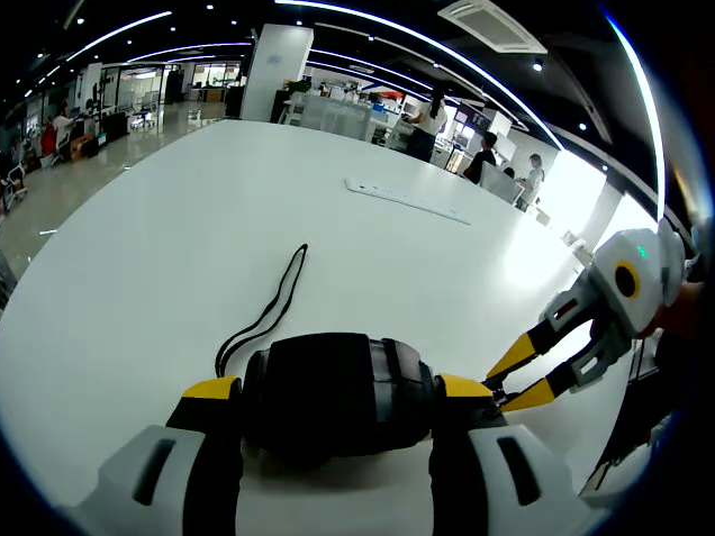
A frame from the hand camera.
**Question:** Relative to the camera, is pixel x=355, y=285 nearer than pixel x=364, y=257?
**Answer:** yep

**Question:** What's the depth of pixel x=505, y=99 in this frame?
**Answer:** Maybe 3.64 m.

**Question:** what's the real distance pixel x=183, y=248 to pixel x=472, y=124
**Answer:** I get 3.92 m.

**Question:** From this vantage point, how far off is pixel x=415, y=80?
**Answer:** Somewhere near 4.67 m.

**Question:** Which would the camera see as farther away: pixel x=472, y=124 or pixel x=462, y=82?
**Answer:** That's pixel x=462, y=82.

